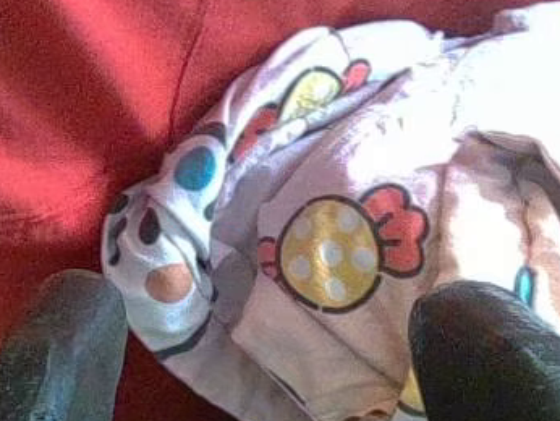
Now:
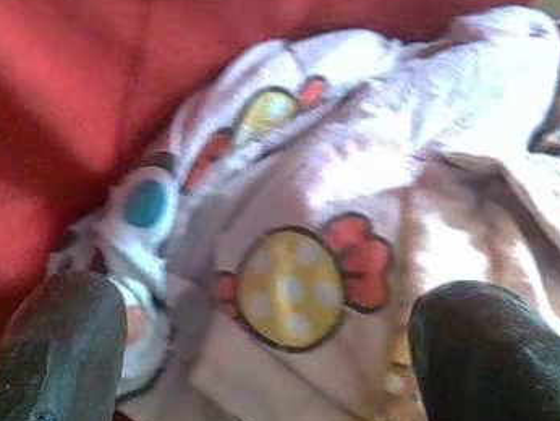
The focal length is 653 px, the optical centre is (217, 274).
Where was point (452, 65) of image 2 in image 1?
[493, 53]
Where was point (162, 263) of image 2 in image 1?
[209, 225]
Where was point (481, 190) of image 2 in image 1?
[517, 167]
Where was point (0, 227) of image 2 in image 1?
[63, 182]
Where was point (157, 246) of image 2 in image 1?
[205, 209]
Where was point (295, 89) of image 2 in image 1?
[340, 71]
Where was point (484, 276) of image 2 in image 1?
[517, 248]
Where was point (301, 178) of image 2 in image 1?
[343, 152]
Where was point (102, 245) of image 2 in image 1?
[155, 206]
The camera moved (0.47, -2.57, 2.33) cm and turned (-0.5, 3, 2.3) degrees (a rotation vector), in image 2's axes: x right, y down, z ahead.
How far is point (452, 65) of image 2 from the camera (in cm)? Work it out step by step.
Match in image 1: (493, 53)
Lens distortion: small
Corrected for the turn = (493, 53) rotated by (0.5, -3, -2.3) degrees = (445, 41)
Disparity in y = 41 - 65 = -24 px
Pixels from centre = 41 - 274 = -233 px
Depth = (focal length * move down - pixels from centre * move ahead) / disparity = (653 * (-2.57) - (-233) * 2.33) / (-24) = (-1678.21 - (-542.89)) / (-24) = -1135.32 / (-24) = 47.3 cm
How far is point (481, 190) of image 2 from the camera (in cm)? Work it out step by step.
Match in image 1: (517, 167)
Lens distortion: small
Corrected for the turn = (517, 167) rotated by (0.5, -3, -2.3) degrees = (472, 153)
Disparity in y = 153 - 190 = -37 px
Pixels from centre = 153 - 274 = -121 px
Depth = (focal length * move down - pixels from centre * move ahead) / disparity = (653 * (-2.57) - (-121) * 2.33) / (-37) = (-1678.21 - (-281.93)) / (-37) = -1396.28 / (-37) = 37.7 cm
